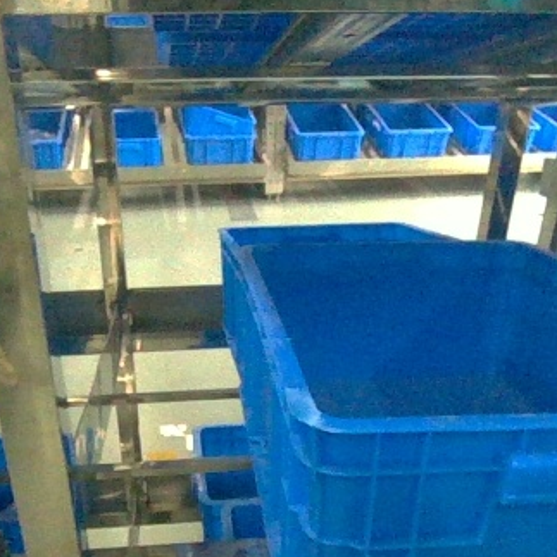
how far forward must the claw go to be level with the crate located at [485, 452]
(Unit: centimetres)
21.8 cm
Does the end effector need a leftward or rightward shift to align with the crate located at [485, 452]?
right
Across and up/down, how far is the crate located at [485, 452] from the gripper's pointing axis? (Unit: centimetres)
right: 11.9 cm / down: 14.5 cm
